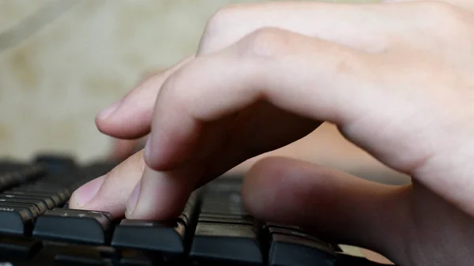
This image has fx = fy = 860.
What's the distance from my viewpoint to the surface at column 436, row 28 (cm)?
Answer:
22.0 cm
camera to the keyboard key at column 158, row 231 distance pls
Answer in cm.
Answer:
20.4 cm
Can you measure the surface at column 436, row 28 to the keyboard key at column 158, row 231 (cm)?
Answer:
8.7 cm
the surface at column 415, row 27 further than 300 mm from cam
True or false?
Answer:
false
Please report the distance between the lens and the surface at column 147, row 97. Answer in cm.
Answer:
23.4 cm
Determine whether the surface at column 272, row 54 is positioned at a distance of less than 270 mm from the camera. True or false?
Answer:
true
